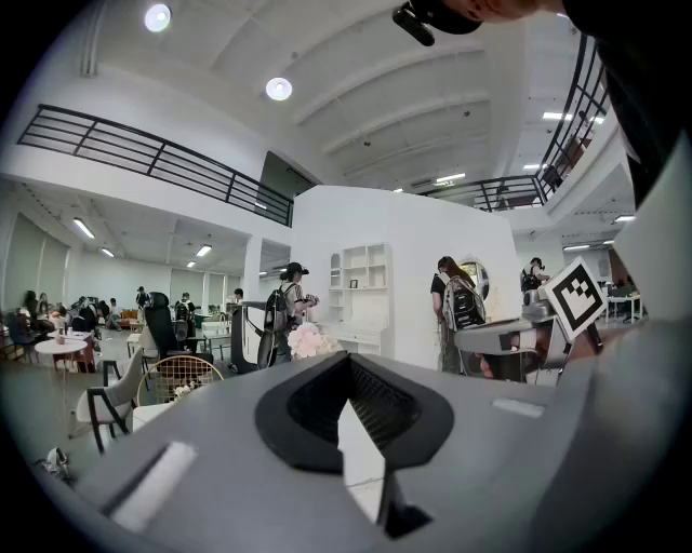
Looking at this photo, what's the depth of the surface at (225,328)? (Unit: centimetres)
251.0
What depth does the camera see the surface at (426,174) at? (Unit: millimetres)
6610
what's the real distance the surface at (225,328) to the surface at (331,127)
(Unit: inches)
272.3
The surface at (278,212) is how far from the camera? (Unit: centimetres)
413.8
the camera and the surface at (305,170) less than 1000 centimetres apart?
Yes
